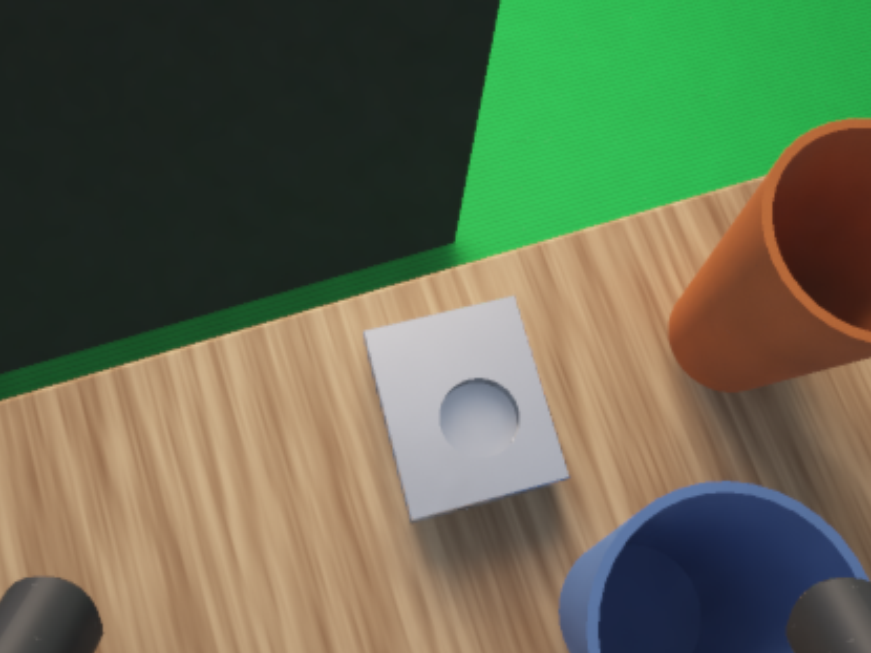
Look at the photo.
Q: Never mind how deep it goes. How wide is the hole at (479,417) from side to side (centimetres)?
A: 2.9
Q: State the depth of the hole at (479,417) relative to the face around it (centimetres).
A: 0.7
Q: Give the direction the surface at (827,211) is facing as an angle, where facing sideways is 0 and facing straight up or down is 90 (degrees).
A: 6
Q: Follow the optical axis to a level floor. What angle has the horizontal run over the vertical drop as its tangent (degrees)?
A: 18
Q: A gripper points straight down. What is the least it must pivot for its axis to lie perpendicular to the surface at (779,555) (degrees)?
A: 82
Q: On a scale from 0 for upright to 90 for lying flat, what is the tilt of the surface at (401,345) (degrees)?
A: 90
